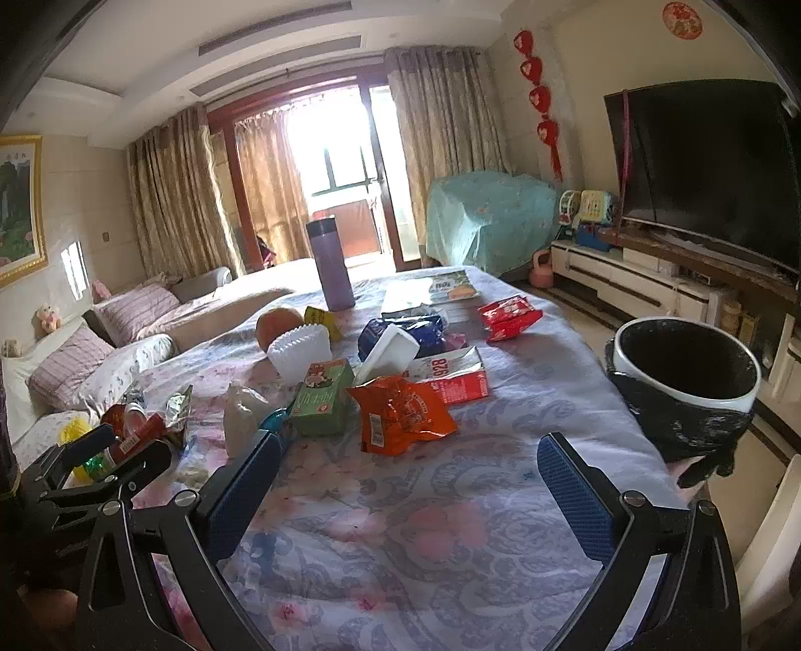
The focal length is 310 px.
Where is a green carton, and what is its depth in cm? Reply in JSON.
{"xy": [321, 403], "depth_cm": 28.1}
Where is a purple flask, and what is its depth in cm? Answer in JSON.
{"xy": [324, 236], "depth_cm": 55.3}
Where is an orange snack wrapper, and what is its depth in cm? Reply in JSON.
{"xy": [401, 412], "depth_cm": 25.2}
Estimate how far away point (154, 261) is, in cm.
189.4
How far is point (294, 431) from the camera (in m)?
0.279
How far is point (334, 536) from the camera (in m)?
0.176
